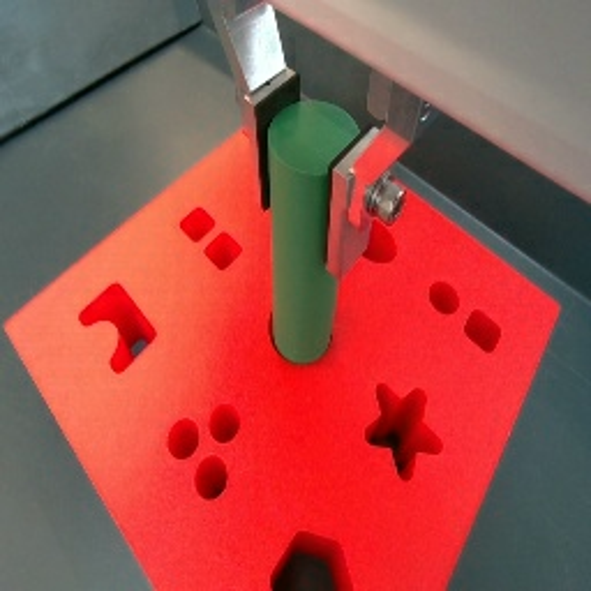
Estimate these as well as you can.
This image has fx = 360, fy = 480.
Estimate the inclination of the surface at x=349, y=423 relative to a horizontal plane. Roughly 1°
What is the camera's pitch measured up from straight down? Roughly 34°
